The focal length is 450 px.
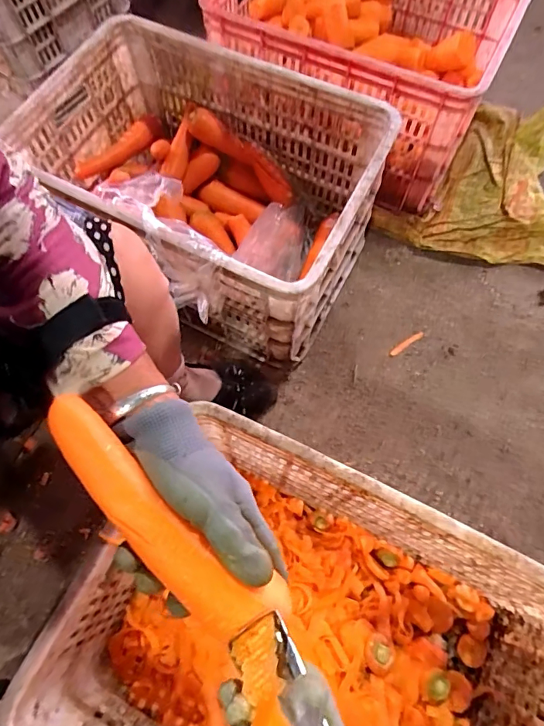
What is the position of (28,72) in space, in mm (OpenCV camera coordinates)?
(-498, -594, 905)

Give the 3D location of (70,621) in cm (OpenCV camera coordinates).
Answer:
(-19.5, 25.0, 43.7)

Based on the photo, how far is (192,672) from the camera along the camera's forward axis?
0.532 metres

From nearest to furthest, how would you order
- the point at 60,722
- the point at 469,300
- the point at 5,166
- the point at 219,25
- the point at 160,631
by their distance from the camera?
the point at 5,166 < the point at 60,722 < the point at 160,631 < the point at 219,25 < the point at 469,300

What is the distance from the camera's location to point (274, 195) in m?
0.843

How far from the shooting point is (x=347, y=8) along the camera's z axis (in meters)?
0.822

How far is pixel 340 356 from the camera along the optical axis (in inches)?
32.23

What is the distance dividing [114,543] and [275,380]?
0.427 metres

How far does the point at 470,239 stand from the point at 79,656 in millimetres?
908

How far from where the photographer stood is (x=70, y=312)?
30.1 cm

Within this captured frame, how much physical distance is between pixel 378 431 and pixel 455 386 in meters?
0.161

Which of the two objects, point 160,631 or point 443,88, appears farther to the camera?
point 443,88

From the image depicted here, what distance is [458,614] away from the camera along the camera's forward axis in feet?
2.076

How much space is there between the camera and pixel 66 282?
0.990 feet

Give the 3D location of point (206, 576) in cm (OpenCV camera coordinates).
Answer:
(-4.1, 13.3, 28.3)

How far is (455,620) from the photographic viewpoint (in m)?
0.653

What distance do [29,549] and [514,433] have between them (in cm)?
80.5

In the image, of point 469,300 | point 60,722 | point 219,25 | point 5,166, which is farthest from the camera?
point 469,300

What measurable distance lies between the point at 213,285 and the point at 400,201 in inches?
20.05

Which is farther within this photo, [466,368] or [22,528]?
[466,368]

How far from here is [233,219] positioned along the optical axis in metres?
0.804

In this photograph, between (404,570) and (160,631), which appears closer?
(160,631)

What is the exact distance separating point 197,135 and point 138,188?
9.35 inches
